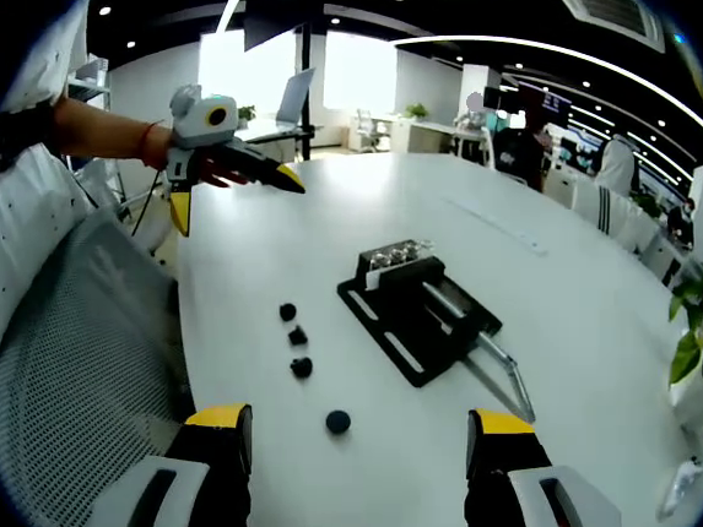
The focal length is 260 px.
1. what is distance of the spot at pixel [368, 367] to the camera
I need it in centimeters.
22.2 cm.
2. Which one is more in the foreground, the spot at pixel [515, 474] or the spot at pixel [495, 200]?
The spot at pixel [515, 474].
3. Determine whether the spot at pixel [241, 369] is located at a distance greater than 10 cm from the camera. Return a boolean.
True
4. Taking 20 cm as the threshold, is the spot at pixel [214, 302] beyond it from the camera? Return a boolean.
True
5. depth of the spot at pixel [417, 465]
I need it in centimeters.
14.6 cm.
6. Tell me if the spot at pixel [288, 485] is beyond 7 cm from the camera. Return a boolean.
True
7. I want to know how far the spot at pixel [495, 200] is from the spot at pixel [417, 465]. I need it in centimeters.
70.0 cm.
